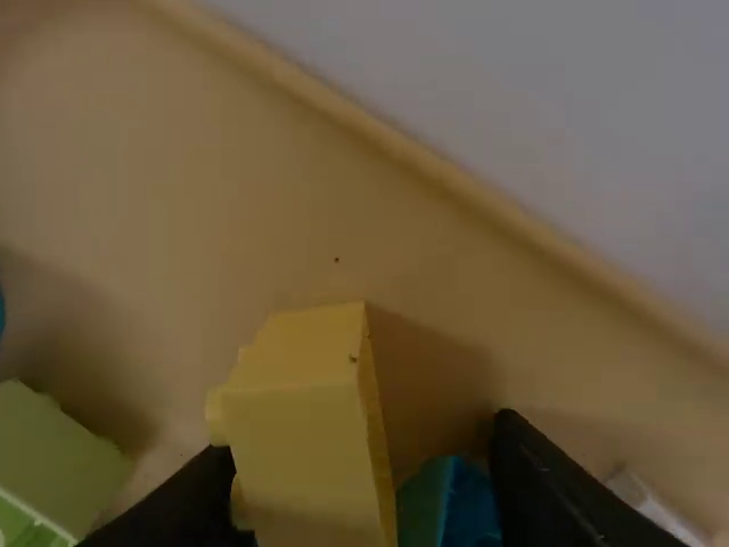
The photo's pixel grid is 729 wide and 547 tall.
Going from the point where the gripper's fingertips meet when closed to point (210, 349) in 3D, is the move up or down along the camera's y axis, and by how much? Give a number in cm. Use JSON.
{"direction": "up", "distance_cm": 1.9}

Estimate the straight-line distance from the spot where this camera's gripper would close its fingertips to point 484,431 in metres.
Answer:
0.03

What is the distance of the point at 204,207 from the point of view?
0.293 feet

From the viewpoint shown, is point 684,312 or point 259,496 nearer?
point 259,496

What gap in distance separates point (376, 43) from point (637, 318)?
0.252ft

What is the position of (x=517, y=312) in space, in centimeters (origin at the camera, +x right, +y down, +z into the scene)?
(3.0, 0.7, 9.4)

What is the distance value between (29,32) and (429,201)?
8.0 centimetres

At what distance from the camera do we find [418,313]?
0.09 m

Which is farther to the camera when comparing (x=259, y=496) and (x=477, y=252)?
(x=477, y=252)

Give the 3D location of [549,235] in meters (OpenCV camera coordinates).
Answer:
(0.034, -0.008, 0.087)

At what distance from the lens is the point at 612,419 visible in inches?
3.95

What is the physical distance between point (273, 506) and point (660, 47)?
104 mm

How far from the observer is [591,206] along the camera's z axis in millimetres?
88

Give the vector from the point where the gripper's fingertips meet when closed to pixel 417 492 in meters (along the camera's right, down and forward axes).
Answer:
(0.009, 0.012, 0.000)

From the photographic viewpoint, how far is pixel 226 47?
8.1cm

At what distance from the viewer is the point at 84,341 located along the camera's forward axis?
9.8cm

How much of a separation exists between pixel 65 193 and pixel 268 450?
0.222 feet

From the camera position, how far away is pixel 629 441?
0.10 m

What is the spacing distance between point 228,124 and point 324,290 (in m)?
0.04

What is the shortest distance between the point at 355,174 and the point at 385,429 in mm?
57

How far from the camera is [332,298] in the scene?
9.4cm

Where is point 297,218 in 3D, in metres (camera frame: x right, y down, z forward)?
(-0.015, -0.012, 0.089)

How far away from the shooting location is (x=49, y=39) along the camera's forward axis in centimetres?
8.1

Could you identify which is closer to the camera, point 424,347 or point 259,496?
point 259,496

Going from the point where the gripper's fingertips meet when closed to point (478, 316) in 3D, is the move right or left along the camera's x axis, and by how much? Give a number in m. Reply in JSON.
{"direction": "right", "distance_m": 0.022}
